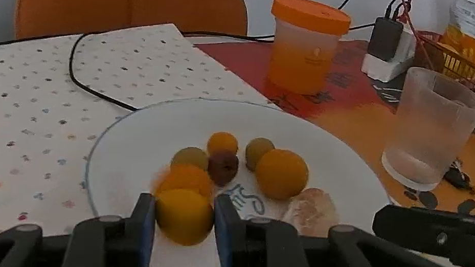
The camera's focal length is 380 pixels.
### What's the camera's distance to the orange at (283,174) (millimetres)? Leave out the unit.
262

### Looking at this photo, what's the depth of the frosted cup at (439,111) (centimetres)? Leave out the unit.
27.5

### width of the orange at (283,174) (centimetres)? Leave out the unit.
3.9

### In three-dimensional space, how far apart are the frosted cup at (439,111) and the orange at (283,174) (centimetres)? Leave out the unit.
15.4

